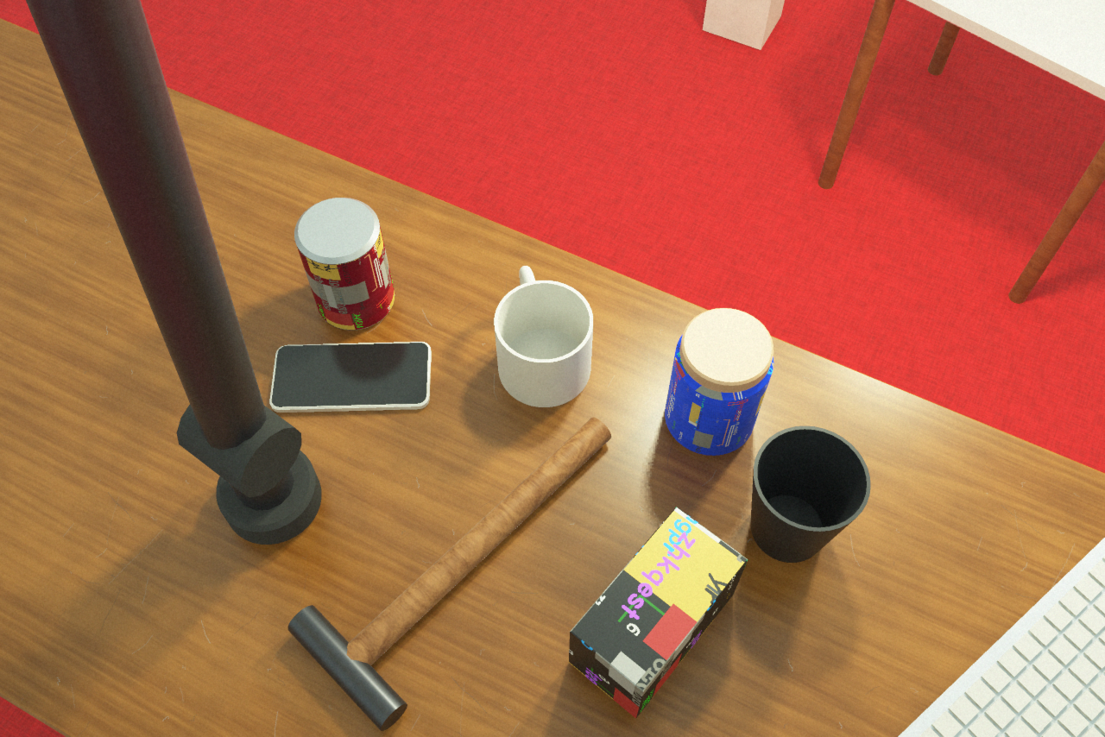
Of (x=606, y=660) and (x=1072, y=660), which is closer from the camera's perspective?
(x=606, y=660)

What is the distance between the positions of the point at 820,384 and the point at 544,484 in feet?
0.901

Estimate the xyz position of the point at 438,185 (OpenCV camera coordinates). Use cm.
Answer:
(-20.4, -32.8, 190.6)

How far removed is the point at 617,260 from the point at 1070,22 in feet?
2.482

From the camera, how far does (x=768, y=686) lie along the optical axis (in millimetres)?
822

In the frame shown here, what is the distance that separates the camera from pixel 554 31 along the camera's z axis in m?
2.115

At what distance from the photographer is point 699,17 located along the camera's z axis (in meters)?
2.135

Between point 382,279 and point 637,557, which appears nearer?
point 637,557

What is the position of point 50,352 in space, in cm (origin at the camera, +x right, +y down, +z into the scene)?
(-46.5, -1.5, 98.3)

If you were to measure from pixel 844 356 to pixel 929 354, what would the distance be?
0.138 metres

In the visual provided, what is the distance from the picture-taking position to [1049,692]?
2.633 ft

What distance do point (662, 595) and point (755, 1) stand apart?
1.520 meters

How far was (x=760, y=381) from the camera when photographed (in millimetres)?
837

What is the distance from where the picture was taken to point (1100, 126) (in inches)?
77.85

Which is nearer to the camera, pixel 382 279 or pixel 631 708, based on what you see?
pixel 631 708

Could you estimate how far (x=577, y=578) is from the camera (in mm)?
868

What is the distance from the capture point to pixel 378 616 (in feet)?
2.725
